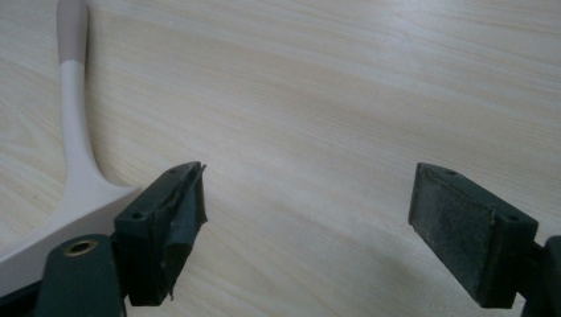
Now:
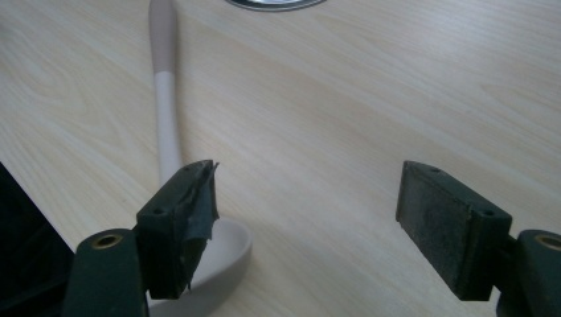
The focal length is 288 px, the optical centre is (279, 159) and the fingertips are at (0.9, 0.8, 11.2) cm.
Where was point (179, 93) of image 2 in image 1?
[89, 81]
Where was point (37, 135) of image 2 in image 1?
out of view
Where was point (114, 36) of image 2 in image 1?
[26, 41]
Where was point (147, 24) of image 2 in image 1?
[55, 23]
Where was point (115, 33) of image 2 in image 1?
[27, 38]
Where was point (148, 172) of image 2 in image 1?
[61, 164]
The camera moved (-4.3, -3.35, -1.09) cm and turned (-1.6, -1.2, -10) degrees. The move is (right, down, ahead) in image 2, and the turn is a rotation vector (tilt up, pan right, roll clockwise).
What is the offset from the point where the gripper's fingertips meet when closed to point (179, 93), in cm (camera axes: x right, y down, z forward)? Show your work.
Match in image 1: (89, 81)
Lens distortion: small
With the camera's turn undone = (89, 81) rotated by (1.6, 1.2, 10) degrees = (113, 42)
Disparity in x = 113 - 179 = -66 px
Pixels from centre = 113 - 279 = -166 px
Depth = (focal length * move right - pixels from centre * move ahead) / disparity = (288 * (-4.3) - (-166) * (-1.09)) / (-66) = (-1238.4 - 180.94) / (-66) = -1419.34 / (-66) = 21.5 cm
Right of the camera = (x - centre x) * depth / focal length = (179 - 279) * 21.5 / 288 = -7.5 cm
Down from the camera = (y - centre y) * depth / focal length = (93 - 159) * 21.5 / 288 = -4.9 cm
From the fingertips = (right, down, depth) - fingertips = (-7.5, -4.9, 21.5) - (0.9, 0.8, 11.2) = (-8.4, -5.7, 10.3) cm
Between the fingers? no
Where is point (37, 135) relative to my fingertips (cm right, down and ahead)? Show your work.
Match in image 1: out of view, so can't triangulate
Estimated depth ≈ 21.4 cm
Right of the camera ≈ -18.2 cm
Down from the camera ≈ -1.8 cm
From the fingertips = (right, down, depth) - fingertips = (-18.2, -1.8, 21.4) - (0.9, 0.8, 11.2) = (-19.1, -2.6, 10.2) cm
Between the fingers? no
